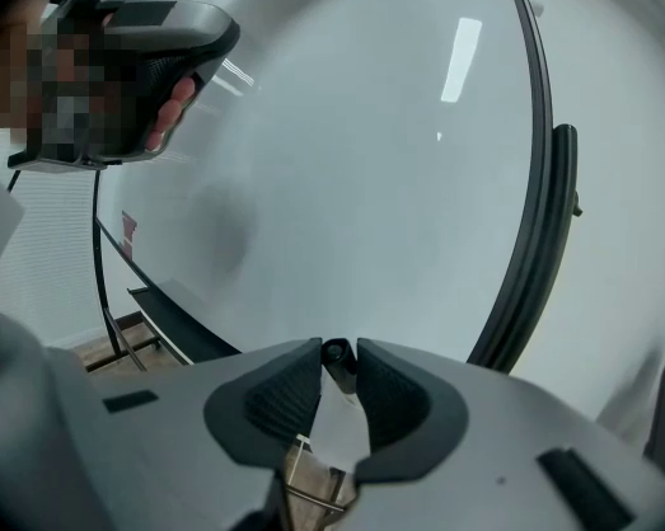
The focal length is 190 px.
(1) How far into the scene is the surface at [351, 248], counting from the camera?
Solution: 16.3 cm
(2) For the log: distance between the big whiteboard seen at [347, 150] and the whiteboard marker seen at [337, 358]?
Solution: 15.9 cm
(3) How far off is the big whiteboard seen at [347, 150] from whoever took this picture?
Solution: 14.8 cm
(4) does the whiteboard marker seen at [337, 358] exceed 4.7 cm in distance from the camera
Solution: Yes
(5) How far off is the surface at [450, 207] from whoever took this picture?
Solution: 13.0 cm
(6) Find the distance between the surface at [399, 264] and the surface at [323, 262].
Solution: 6.7 cm
